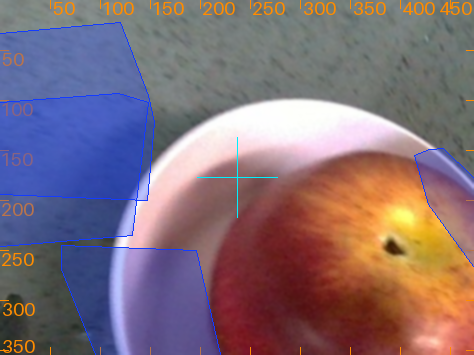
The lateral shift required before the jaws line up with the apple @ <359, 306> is 2.6 cm to the right.
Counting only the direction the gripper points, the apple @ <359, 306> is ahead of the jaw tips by 1.8 cm.
